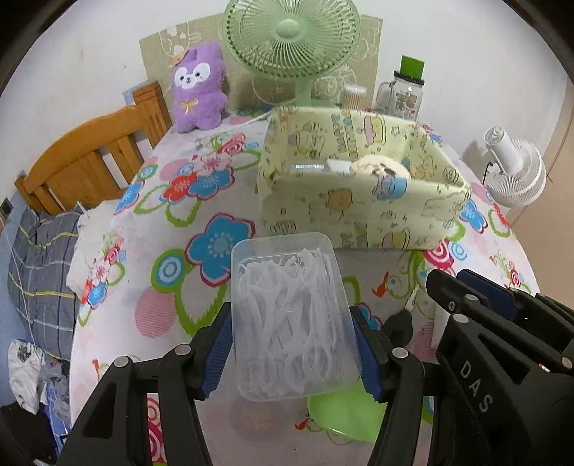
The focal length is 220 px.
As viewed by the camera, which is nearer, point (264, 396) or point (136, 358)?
point (264, 396)

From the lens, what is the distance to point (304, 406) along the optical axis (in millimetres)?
149

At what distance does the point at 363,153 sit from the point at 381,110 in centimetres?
29.4

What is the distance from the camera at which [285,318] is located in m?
0.109

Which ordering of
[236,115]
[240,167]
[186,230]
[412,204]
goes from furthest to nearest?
[236,115] > [240,167] > [186,230] > [412,204]

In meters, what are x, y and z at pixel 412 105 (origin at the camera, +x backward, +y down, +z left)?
(-0.351, -0.319, -0.270)

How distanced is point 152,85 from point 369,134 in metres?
0.518

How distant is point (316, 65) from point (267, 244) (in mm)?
324

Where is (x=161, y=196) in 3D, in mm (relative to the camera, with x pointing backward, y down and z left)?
(-297, -85, 200)

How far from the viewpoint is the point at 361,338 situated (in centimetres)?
8.7

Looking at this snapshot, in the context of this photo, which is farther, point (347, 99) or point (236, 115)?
point (236, 115)

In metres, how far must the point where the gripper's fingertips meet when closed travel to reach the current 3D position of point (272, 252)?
0.035

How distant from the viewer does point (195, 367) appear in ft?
0.218

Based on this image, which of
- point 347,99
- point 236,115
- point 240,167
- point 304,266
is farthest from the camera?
point 236,115

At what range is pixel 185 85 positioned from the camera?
336 millimetres

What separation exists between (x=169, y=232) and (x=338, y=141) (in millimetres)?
254

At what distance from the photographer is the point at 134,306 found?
0.650ft

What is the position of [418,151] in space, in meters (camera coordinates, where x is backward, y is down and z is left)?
(-0.228, -0.129, -0.167)

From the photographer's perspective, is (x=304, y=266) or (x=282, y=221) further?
(x=282, y=221)

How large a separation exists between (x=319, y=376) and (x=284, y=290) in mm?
49

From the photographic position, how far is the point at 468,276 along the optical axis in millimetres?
115

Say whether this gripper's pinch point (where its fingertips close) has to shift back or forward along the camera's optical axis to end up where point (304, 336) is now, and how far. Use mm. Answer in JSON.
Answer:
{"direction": "back", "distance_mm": 27}

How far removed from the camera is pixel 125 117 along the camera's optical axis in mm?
392

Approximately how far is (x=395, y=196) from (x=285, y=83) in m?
0.479

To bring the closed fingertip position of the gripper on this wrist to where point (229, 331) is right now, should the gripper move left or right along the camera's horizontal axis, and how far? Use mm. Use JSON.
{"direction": "left", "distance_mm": 30}

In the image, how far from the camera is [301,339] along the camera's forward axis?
103 millimetres

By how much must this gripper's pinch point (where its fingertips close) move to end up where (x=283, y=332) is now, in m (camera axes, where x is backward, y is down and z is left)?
(0.025, 0.006, 0.003)
